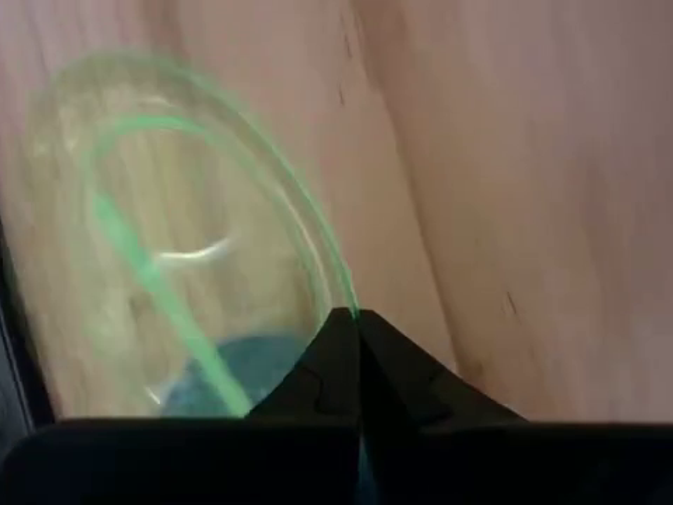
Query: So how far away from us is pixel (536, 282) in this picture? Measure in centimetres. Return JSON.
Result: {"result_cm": 19.8}
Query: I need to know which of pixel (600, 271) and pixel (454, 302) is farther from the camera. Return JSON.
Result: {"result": "pixel (454, 302)"}
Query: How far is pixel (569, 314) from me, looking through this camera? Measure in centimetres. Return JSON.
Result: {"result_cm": 19.3}
